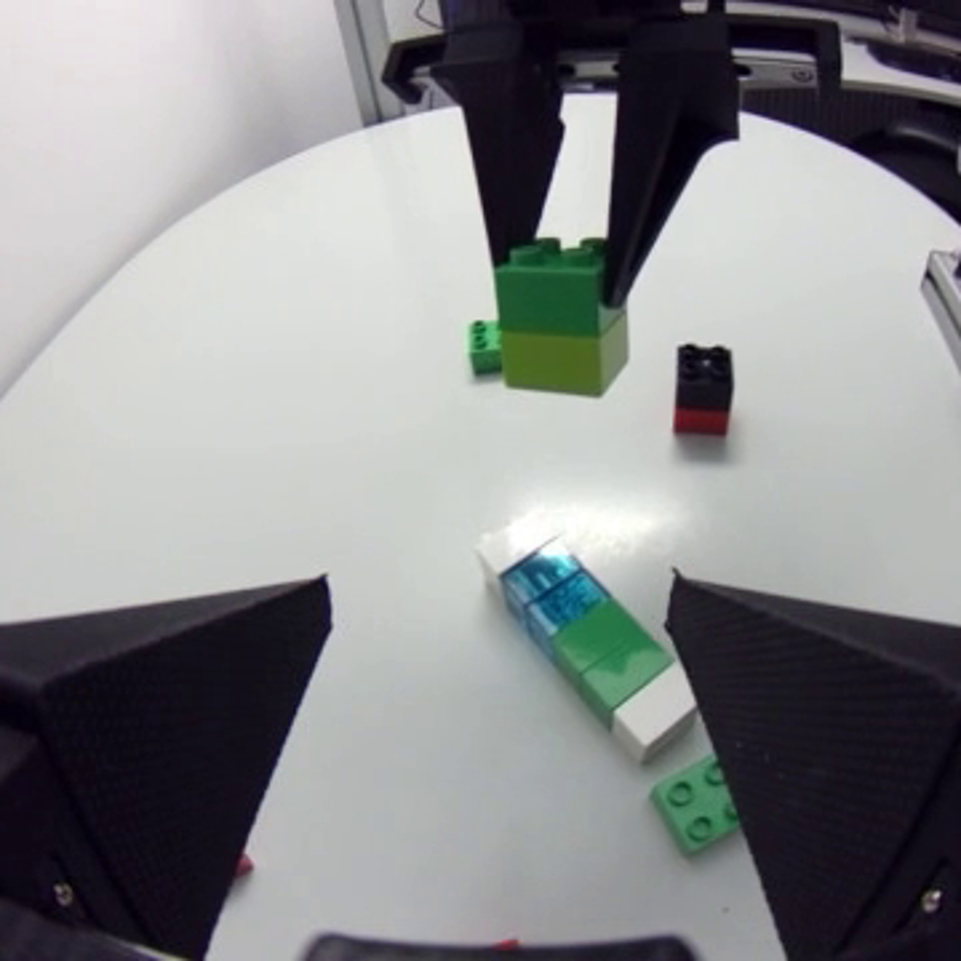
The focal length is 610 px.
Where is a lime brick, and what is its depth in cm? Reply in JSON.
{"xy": [551, 361], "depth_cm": 17.6}
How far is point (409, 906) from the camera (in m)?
0.18
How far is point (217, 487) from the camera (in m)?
0.36
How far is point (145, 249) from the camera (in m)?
0.68
